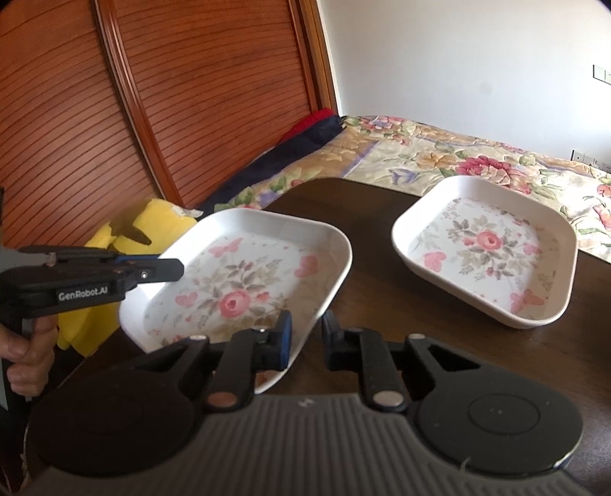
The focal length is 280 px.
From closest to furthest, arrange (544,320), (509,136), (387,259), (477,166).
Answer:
(544,320)
(387,259)
(477,166)
(509,136)

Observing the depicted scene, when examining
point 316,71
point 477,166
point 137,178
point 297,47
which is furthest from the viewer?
point 316,71

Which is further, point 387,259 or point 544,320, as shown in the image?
point 387,259

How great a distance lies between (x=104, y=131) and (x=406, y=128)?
1067mm

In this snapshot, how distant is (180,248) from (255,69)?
82.8 cm

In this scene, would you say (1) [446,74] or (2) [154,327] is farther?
(1) [446,74]

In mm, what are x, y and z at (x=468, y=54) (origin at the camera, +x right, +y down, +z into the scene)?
(960, -1180, 1181)

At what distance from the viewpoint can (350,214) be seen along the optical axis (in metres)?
0.272

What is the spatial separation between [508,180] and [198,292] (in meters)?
0.912

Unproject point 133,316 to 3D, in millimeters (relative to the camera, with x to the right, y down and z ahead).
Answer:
(-116, 43, 160)

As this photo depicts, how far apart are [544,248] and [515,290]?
6.5 cm

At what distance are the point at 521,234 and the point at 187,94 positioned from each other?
2.591 feet

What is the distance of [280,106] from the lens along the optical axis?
919mm

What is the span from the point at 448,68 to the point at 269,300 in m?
1.869

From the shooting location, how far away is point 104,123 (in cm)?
50.7

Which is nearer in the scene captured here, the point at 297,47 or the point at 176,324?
the point at 176,324

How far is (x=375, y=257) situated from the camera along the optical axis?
0.728 ft

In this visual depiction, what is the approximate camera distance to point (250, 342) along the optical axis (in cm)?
8.3

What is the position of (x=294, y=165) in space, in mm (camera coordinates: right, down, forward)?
(-40, -253, 809)

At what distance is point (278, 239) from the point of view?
20.4cm

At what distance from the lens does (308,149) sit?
0.897 m

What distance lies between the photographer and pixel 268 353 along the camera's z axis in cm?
8.8

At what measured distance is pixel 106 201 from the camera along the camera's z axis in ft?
1.905
